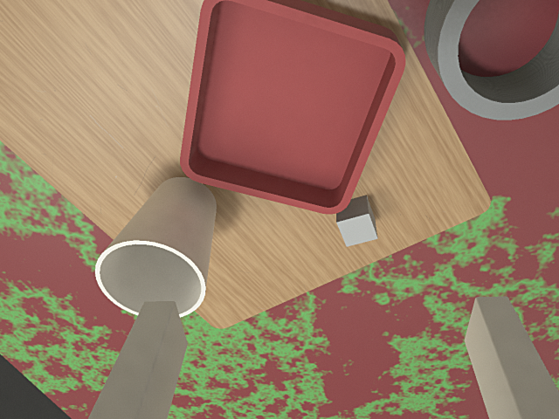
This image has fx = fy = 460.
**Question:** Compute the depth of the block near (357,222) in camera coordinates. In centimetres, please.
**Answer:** 36.9 centimetres

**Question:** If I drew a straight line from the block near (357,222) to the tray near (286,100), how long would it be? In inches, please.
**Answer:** 4.4 inches

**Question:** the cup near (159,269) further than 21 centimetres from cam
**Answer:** yes

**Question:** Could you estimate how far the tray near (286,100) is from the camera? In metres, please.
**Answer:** 0.340 metres

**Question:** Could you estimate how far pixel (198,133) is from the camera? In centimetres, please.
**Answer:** 36.2 centimetres

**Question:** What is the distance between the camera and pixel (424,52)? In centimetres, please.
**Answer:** 31.4 centimetres

